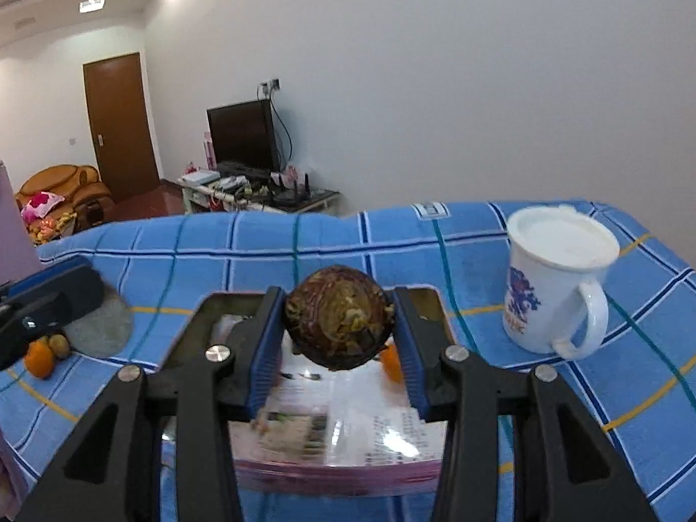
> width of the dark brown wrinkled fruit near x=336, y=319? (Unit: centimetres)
Best guess: 4 centimetres.
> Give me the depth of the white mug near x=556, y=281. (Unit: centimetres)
It's about 17 centimetres away.
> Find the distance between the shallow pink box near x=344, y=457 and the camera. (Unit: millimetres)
I'd say 147 millimetres.
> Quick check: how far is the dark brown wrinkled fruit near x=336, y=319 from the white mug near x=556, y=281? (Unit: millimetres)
About 163 millimetres, straight-line.
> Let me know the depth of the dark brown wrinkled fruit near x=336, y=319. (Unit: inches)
The dark brown wrinkled fruit near x=336, y=319 sits about 4 inches away.
